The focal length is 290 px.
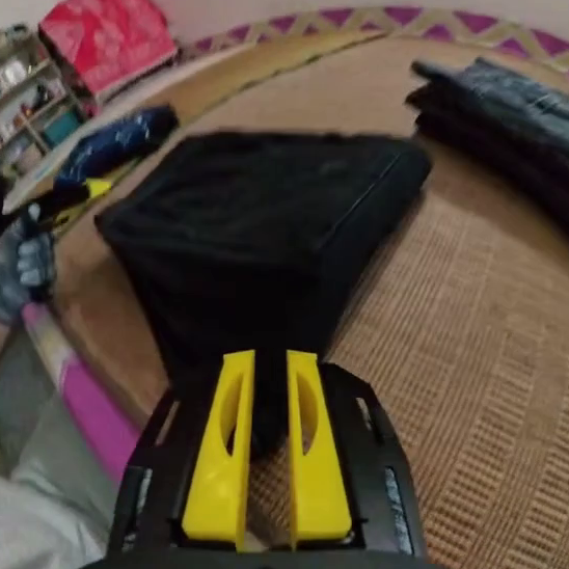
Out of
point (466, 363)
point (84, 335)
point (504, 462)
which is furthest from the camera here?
point (84, 335)

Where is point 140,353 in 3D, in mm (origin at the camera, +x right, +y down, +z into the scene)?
(-160, 71, 296)

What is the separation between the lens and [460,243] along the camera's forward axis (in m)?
0.283

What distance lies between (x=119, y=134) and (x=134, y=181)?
24.0 cm

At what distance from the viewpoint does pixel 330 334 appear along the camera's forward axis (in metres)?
0.246

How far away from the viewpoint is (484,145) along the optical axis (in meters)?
0.341

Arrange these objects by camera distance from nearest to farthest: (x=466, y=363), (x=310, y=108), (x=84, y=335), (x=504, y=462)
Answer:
(x=504, y=462) < (x=466, y=363) < (x=84, y=335) < (x=310, y=108)

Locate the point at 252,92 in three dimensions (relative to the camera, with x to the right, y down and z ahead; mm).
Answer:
(-87, -584, 813)

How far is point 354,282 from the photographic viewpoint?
10.53 inches

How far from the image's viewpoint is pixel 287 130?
1.816 feet

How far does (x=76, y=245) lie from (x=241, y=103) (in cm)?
57.1

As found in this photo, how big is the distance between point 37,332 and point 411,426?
1.829 feet

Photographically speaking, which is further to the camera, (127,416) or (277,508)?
(127,416)

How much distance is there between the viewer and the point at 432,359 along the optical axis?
21.6cm

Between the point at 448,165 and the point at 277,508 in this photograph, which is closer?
the point at 277,508

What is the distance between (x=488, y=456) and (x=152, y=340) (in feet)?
1.105

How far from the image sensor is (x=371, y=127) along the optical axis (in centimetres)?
49.3

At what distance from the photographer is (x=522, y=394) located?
17.7 centimetres

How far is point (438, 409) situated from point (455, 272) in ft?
0.448

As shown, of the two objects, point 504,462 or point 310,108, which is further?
point 310,108

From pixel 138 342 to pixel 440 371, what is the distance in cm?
30.8

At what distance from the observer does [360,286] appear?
277 millimetres

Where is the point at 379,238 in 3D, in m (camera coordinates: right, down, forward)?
(0.094, -0.048, 0.291)
